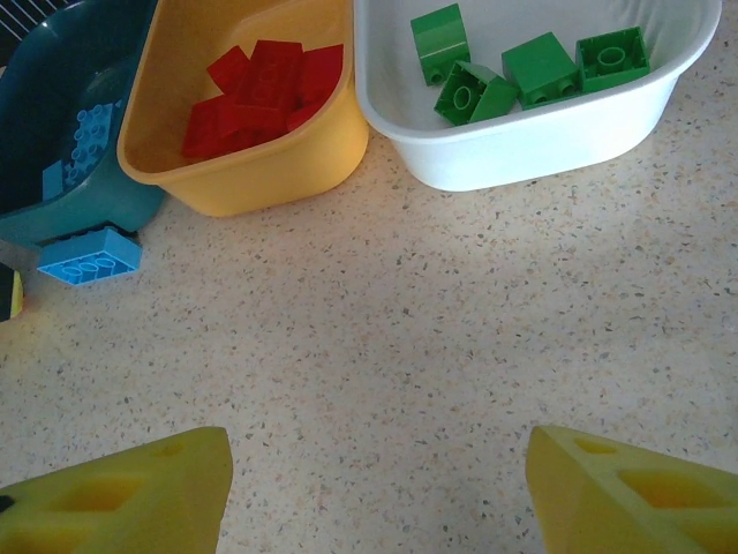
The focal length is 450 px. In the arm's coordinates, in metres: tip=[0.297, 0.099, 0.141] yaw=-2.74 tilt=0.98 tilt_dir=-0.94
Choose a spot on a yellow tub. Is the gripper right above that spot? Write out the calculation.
Yellow tub: pixel (265, 173)
Going straight down, the gripper lands at: (470, 484)
Error right in the image ≈ -0.093 m
Error up in the image ≈ 0.167 m
Image right, in the arm's axes = (cos(yaw), sin(yaw)) = (cos(-2.74), sin(-2.74)) = (-0.920, -0.391)
Image up, in the arm's axes = (-sin(yaw), cos(yaw)) = (0.391, -0.920)
Move = error right · image right + error up · image up = -0.093 · (-0.920, -0.391) + 0.167 · (0.391, -0.920) = (0.151, -0.117) m
Target = tip + move = (0.297, 0.099) + (0.151, -0.117) = (0.448, -0.018) m
Length of the move = √(0.151² + (-0.117)²) = 0.191 m
Lined up (within 0.02 m)? 0.191 ≥ 0.02, so no
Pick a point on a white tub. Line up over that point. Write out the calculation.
White tub: pixel (519, 144)
Going straight down, the gripper lands at: (470, 484)
Error right in the image ≈ 0.046 m
Error up in the image ≈ 0.141 m
Image right, in the arm's axes = (cos(yaw), sin(yaw)) = (cos(-2.74), sin(-2.74)) = (-0.920, -0.391)
Image up, in the arm's axes = (-sin(yaw), cos(yaw)) = (0.391, -0.920)
Move = error right · image right + error up · image up = 0.046 · (-0.920, -0.391) + 0.141 · (0.391, -0.920) = (0.013, -0.148) m
Target = tip + move = (0.297, 0.099) + (0.013, -0.148) = (0.310, -0.049) m
Length of the move = √(0.013² + (-0.148)²) = 0.149 m
Lined up already (within 0.02 m)? 0.149 ≥ 0.02, so no
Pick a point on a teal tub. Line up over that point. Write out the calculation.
Teal tub: pixel (81, 209)
Going straight down, the gripper lands at: (470, 484)
Error right in the image ≈ -0.234 m
Error up in the image ≈ 0.172 m
Image right, in the arm's axes = (cos(yaw), sin(yaw)) = (cos(-2.74), sin(-2.74)) = (-0.920, -0.391)
Image up, in the arm's axes = (-sin(yaw), cos(yaw)) = (0.391, -0.920)
Move = error right · image right + error up · image up = -0.234 · (-0.920, -0.391) + 0.172 · (0.391, -0.920) = (0.283, -0.067) m
Target = tip + move = (0.297, 0.099) + (0.283, -0.067) = (0.580, 0.032) m
Length of the move = √(0.283² + (-0.067)²) = 0.291 m
Lined up already (within 0.02 m)? 0.291 ≥ 0.02, so no
